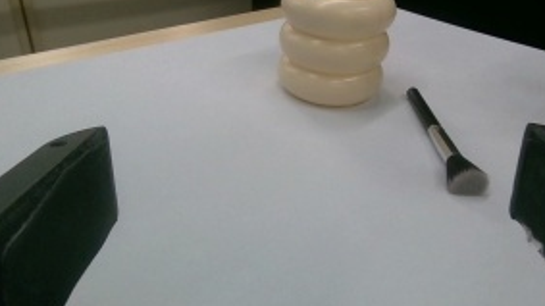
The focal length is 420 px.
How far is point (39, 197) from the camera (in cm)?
6.8
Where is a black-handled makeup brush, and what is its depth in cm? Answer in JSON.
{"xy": [441, 141], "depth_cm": 32.1}
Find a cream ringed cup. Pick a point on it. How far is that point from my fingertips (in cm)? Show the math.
Where the fingertips would meet: pixel (309, 137), depth ≈ 11.2 cm
Cream ringed cup: pixel (337, 43), depth ≈ 35.0 cm
Forward = object depth - fingertip depth = 35.0 - 11.2 = 23.8 cm
Right of the fingertips ≈ 4.7 cm
Down from the fingertips ≈ -6.5 cm
Distance = √(forward² + right² + down²) = √(23.8² + 4.7² + (-6.5)²) = 25.1 cm
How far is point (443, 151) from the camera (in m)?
0.312
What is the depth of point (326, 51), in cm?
35.3
